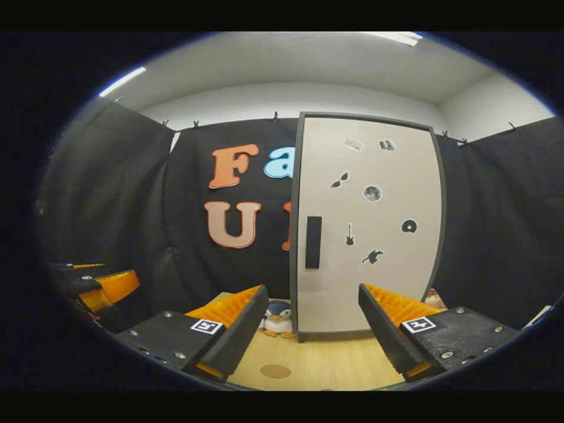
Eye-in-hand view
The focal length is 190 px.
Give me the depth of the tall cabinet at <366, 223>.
~40.5 cm
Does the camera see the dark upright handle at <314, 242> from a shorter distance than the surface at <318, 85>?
yes
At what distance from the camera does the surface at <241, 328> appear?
~8.6 cm
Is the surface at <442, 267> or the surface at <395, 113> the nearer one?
the surface at <442, 267>
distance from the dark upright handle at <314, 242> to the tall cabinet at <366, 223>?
~13.5 cm
